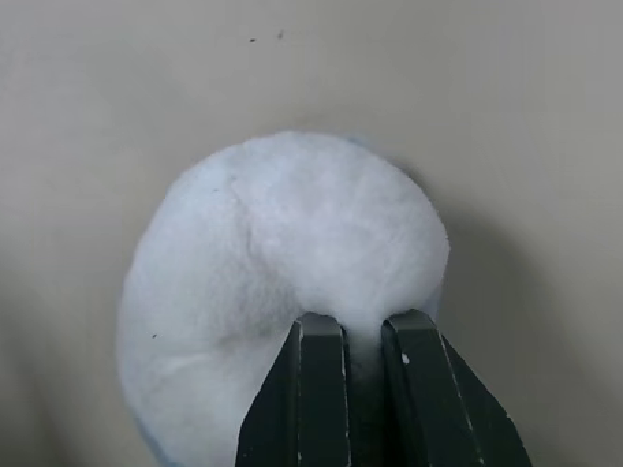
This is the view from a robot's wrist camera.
Question: Estimate the distance that separates the point at (x=217, y=243) and the white fluffy ball at (x=268, y=266). Measure in centimetres. Number only.
Answer: 1.0

Question: How far into the scene is the white fluffy ball at (x=268, y=266), counting from the camera? Measure in centimetres. Number only.
Answer: 9.5

Question: How far off is the point at (x=157, y=340) from whoever took this picture? Measure in centimetres. Number only.
Answer: 9.7

Question: What depth does the camera see the point at (x=217, y=243) at? Measure in centimetres. Number only.
Answer: 9.6

